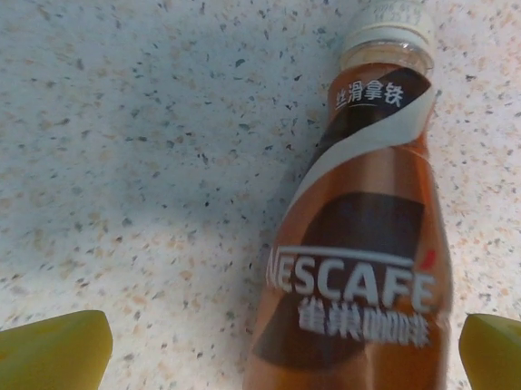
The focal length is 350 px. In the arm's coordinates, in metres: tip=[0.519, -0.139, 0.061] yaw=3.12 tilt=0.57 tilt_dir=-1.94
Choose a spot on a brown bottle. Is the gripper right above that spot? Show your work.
Brown bottle: pixel (350, 335)
Where the gripper would land: (284, 330)
Offset right in the picture ≈ 0.013 m
Offset up in the picture ≈ 0.002 m
Picture right, in the arm's axes = (cos(yaw), sin(yaw)) = (cos(3.12), sin(3.12)) = (-1.000, 0.022)
Picture up, in the arm's axes = (-sin(yaw), cos(yaw)) = (-0.022, -1.000)
Move = offset right · picture right + offset up · picture up = 0.013 · (-1.000, 0.022) + 0.002 · (-0.022, -1.000) = (-0.013, -0.002) m
New position = tip + move = (0.519, -0.139) + (-0.013, -0.002) = (0.506, -0.141) m
Distance to move = √((-0.013)² + (-0.002)²) = 0.013 m
Lined up (within 0.02 m)? 0.013 < 0.02, so yes
